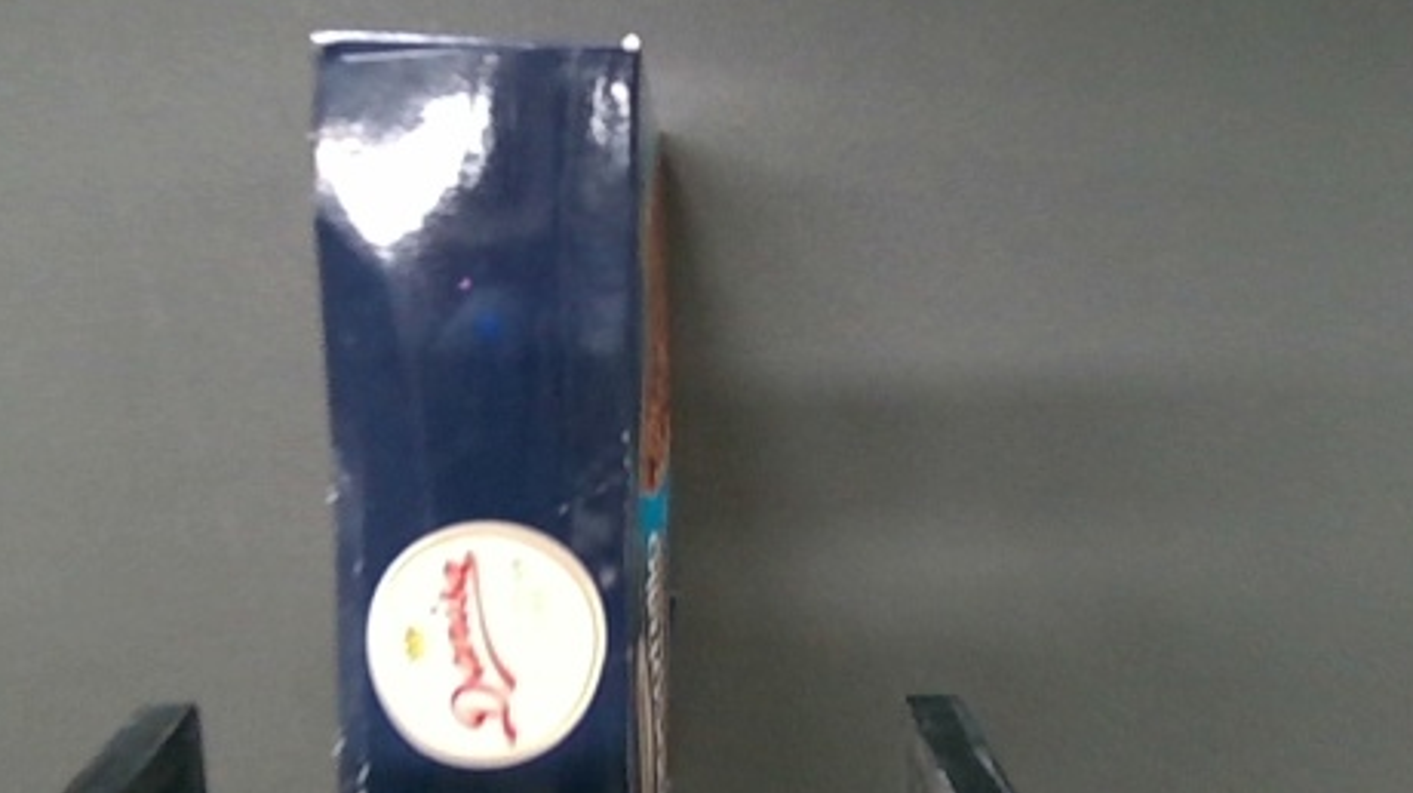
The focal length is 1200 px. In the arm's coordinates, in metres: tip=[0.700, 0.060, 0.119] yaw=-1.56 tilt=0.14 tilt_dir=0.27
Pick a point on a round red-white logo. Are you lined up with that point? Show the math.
Round red-white logo: at (493, 640)
Going straight down, the gripper lands at: (540, 698)
Gap right in the image ~ -0.005 m
Gap up in the image ~ 0.012 m
Image right, in the arm's axes = (cos(yaw), sin(yaw)) = (cos(-1.56), sin(-1.56)) = (0.011, -1.000)
Image up, in the arm's axes = (-sin(yaw), cos(yaw)) = (1.000, 0.011)
Move = gap right * image right + gap up * image up = -0.005 * (0.011, -1.000) + 0.012 * (1.000, 0.011) = (0.012, 0.005) m
New position = tip + move = (0.700, 0.060) + (0.012, 0.005) = (0.712, 0.065) m
Length of the move = sqrt(0.012**2 + 0.005**2) = 0.013 m
Lined up (within 0.02 m)? 0.013 < 0.02, so yes
